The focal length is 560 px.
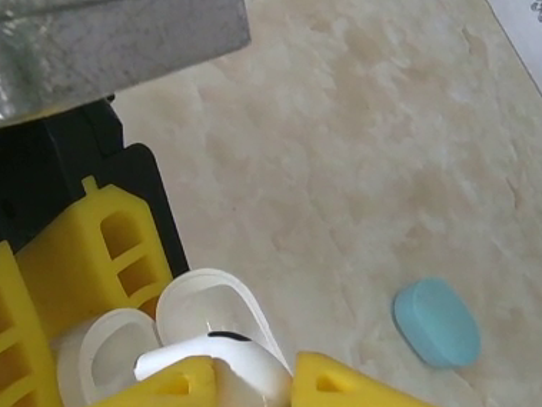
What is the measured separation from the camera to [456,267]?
1.380 ft

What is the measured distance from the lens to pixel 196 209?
0.338m

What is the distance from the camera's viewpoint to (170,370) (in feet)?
0.280

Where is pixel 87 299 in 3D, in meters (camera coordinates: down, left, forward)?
(0.021, 0.041, 0.124)

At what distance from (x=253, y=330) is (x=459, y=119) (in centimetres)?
41.6

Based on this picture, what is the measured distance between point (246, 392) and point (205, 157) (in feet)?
0.912

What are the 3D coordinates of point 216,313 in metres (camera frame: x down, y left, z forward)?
(0.023, 0.012, 0.119)

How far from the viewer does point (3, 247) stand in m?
0.102

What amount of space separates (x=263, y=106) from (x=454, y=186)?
0.170 metres

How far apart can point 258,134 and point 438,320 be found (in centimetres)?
16.6

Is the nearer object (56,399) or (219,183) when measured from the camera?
(56,399)

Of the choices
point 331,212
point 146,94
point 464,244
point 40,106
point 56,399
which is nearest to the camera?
point 40,106

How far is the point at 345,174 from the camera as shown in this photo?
403 mm

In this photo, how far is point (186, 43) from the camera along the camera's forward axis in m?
0.065

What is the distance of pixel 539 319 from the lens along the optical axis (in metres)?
0.441

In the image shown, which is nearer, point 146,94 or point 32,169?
point 32,169

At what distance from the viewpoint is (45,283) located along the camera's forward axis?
0.131 meters

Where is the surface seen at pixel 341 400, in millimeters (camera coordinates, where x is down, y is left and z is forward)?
(26, -9, 77)

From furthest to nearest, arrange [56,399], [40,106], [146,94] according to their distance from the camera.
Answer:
[146,94]
[56,399]
[40,106]

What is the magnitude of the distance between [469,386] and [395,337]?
64 millimetres

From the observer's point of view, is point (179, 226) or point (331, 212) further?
point (331, 212)

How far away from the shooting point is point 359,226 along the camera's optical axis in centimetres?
39.2

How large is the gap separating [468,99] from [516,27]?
0.413ft
